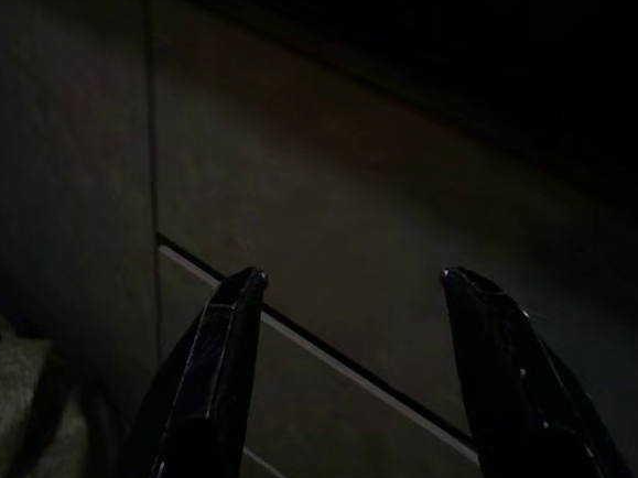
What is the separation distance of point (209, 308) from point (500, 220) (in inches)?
5.90

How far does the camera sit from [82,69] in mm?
300

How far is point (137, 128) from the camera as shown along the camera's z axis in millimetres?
300

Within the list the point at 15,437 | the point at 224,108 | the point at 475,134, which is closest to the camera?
the point at 475,134

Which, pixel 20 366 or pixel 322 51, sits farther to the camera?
pixel 20 366

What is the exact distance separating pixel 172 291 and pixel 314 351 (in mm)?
142

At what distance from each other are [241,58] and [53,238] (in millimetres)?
336

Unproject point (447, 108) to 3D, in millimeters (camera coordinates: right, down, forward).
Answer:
(53, -54, 182)

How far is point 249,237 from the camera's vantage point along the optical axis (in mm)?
295

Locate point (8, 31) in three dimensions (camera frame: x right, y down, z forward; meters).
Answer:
(-0.227, -0.151, 0.323)

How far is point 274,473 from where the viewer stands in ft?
1.517

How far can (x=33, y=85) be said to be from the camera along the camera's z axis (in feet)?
1.115

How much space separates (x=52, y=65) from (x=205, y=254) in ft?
0.567

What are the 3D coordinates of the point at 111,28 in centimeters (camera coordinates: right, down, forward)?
(-12.5, -12.7, 26.6)

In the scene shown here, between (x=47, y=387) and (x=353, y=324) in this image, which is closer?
(x=353, y=324)

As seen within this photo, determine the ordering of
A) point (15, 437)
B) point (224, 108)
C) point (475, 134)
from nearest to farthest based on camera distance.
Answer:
point (475, 134)
point (224, 108)
point (15, 437)

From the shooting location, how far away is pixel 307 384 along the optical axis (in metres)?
0.345

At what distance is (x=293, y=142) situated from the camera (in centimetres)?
23.7

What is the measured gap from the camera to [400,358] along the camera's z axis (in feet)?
0.910

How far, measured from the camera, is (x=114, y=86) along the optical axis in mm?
292

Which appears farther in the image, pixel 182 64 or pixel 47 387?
pixel 47 387

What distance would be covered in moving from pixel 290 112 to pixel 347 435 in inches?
10.04

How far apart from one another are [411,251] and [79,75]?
0.254m
